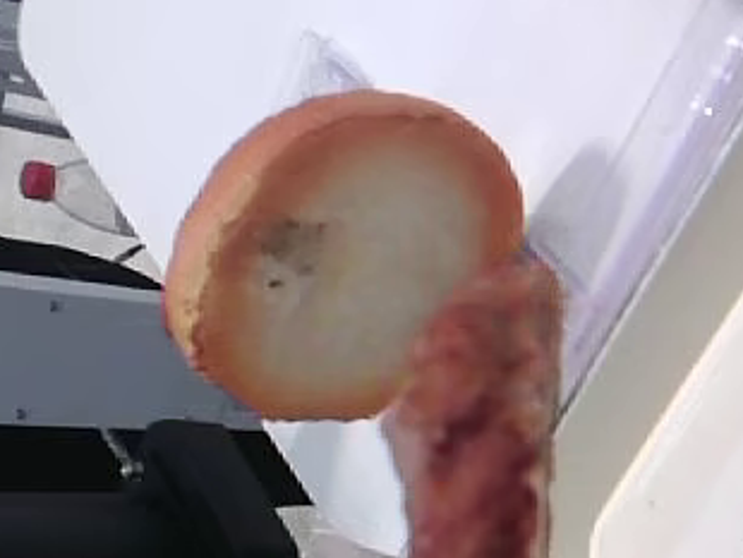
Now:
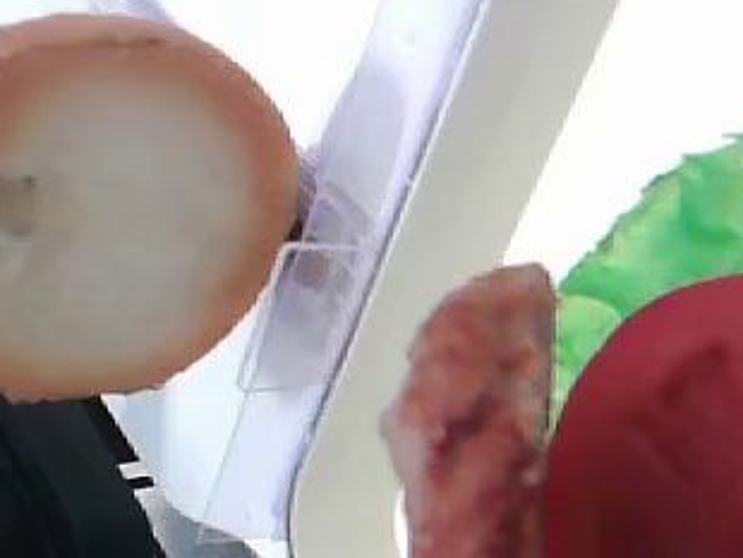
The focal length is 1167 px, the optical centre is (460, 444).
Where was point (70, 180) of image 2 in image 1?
[350, 229]
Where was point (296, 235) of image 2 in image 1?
hidden
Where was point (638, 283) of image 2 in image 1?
out of view
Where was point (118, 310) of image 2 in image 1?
[360, 345]
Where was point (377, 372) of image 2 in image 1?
[600, 412]
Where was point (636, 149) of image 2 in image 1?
out of view
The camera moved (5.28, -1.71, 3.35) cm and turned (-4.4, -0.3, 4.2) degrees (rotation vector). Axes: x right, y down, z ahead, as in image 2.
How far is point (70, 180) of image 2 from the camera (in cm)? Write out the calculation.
Same point in image 1: (350, 229)
Lens distortion: small
Without the rotation = (350, 229) rotated by (4.4, 0.3, -4.2) degrees = (335, 144)
Parallax in x = 335 - 70 = 265 px
Pixels from centre = 335 - 460 = -125 px
Depth = (focal length · move right - pixels from centre · move ahead) / parallax = (1167 · 5.28 - (-125) · 3.35) / 265 = (6161.76 - (-418.75)) / 265 = 6580.51 / 265 = 24.8 cm
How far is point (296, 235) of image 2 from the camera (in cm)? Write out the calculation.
Same point in image 1: hidden, so can't triangulate
Depth ≈ 29.3 cm
